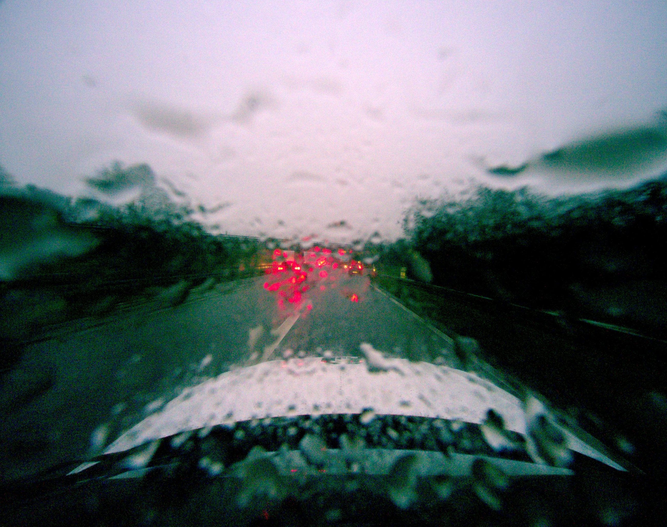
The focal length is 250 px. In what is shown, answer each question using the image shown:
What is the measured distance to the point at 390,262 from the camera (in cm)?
1294

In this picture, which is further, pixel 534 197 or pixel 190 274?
pixel 190 274

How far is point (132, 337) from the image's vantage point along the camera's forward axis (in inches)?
209

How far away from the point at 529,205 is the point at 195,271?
21.1m

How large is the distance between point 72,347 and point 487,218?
28889 millimetres

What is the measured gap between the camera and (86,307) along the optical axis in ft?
28.7

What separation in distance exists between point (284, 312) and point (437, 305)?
5.10 m

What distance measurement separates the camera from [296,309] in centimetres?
820

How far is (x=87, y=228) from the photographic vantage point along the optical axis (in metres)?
43.5

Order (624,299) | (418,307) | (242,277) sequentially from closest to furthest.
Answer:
(418,307)
(624,299)
(242,277)

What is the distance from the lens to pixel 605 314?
8933 mm

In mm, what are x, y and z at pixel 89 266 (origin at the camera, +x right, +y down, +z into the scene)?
(-35156, 665, 35310)

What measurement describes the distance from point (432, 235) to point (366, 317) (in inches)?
883

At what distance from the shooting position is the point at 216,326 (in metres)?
5.92

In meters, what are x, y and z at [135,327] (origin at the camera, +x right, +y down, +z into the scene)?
(-4.90, 1.56, 6.04)

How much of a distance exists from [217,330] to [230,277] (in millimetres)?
17615

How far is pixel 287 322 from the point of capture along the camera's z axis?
21.1 ft

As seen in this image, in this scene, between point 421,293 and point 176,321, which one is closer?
point 176,321

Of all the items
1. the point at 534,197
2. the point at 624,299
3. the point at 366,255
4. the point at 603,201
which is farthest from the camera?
the point at 366,255

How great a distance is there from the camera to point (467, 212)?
27.3 metres

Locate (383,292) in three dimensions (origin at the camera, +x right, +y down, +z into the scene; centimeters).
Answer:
(231, 153, 1261)

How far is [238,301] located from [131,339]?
4454mm

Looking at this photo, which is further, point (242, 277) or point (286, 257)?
point (242, 277)
